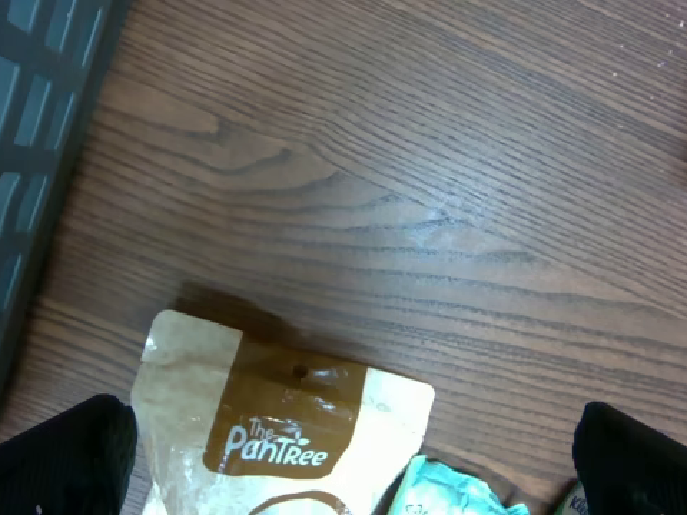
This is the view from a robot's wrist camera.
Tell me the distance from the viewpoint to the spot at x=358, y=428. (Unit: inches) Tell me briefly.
The range from the camera to the spot at x=358, y=428 is 9.5 inches.
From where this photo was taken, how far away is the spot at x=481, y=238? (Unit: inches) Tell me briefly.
Looking through the camera, the spot at x=481, y=238 is about 10.1 inches away.
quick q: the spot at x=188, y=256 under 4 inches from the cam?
no
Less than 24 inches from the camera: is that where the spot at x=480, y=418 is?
yes
